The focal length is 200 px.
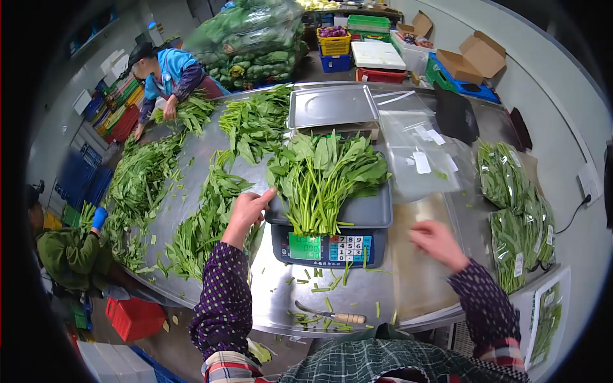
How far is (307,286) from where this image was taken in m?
0.525

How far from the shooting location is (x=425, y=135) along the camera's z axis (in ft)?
2.566

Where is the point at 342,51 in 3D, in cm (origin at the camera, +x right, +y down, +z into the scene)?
(27.9, -193.5, 232.5)

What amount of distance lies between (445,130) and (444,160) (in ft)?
0.637

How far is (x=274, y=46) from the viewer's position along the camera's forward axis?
5.858ft

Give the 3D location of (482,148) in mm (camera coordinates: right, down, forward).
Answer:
(766, -181, 695)

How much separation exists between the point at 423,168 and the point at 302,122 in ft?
1.613

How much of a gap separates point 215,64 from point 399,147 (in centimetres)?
249.0

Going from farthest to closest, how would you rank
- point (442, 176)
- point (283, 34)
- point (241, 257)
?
1. point (283, 34)
2. point (442, 176)
3. point (241, 257)

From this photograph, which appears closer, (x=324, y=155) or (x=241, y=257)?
(x=241, y=257)

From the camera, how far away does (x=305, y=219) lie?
1.463ft

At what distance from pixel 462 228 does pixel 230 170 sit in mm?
963

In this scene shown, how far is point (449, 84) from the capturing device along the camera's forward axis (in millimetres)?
1070

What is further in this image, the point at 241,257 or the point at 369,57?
the point at 369,57

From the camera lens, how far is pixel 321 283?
0.529 meters

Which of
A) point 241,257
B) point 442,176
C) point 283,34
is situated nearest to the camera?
point 241,257

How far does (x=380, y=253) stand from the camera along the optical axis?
1.699 feet

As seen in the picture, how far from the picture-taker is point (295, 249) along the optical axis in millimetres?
536

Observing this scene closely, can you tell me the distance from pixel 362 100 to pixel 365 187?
42.1cm

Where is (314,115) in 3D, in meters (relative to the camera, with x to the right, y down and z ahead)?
(-0.031, -0.267, 0.720)

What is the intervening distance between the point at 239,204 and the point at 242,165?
1.433 feet

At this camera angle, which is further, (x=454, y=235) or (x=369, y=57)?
(x=369, y=57)

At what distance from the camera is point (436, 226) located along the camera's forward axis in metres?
0.347
